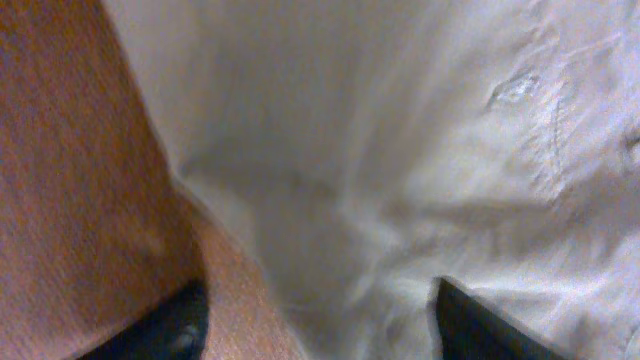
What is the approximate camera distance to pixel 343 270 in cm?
10.4

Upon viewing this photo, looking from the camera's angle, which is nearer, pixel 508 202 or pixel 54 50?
pixel 54 50

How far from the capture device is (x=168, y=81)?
8.7 cm

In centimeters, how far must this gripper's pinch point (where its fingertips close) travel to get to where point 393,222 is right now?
3.3

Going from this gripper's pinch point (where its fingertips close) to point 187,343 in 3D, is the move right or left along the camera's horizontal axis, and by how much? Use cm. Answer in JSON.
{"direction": "left", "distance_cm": 3.3}

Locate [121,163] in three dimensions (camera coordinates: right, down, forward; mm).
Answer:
(-53, -5, 85)

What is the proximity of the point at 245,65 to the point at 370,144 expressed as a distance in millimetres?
43

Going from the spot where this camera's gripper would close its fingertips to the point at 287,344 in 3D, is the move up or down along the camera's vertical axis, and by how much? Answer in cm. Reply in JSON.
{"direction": "down", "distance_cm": 2.1}

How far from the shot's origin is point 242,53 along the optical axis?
88 mm

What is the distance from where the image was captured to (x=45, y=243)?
0.258 feet

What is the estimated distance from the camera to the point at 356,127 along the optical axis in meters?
0.098

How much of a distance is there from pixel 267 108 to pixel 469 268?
0.285ft

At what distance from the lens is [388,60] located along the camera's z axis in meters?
0.096

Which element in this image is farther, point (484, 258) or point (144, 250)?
point (484, 258)

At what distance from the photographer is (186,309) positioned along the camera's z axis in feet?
0.258

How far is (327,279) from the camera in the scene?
0.340ft

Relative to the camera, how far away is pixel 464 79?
0.101m

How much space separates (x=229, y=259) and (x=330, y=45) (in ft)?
0.229

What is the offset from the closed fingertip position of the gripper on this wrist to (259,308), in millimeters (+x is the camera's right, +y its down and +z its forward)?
(-19, 7, 8)

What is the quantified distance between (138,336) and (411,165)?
0.084 metres

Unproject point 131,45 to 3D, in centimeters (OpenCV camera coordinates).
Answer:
(-4.9, -3.5, 8.3)

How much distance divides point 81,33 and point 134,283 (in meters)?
0.065

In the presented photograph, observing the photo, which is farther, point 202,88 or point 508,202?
point 508,202

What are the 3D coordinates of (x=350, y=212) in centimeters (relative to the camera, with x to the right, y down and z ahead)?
(0.9, 1.0, 10.3)

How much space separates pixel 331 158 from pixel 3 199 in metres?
0.081
